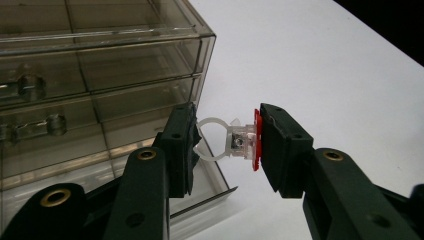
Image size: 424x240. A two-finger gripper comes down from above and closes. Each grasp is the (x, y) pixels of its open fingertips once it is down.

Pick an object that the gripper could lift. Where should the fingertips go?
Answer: [[193, 194], [207, 225]]

